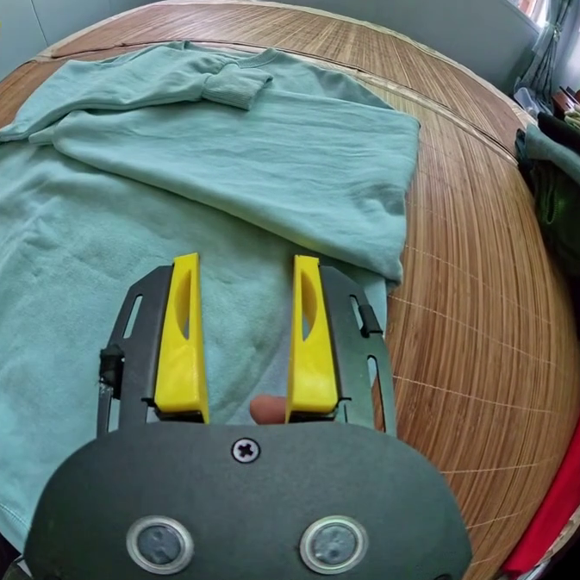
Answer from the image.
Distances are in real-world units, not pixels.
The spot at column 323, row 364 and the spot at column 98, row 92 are 392 millimeters apart.
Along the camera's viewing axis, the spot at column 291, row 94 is 237 millimeters out.
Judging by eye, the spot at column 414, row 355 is 174 millimeters from the camera.
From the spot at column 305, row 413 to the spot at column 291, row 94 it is 324 millimeters.
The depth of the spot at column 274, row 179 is 188 millimeters.
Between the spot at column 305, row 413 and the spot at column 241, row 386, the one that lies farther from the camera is the spot at column 241, row 386.
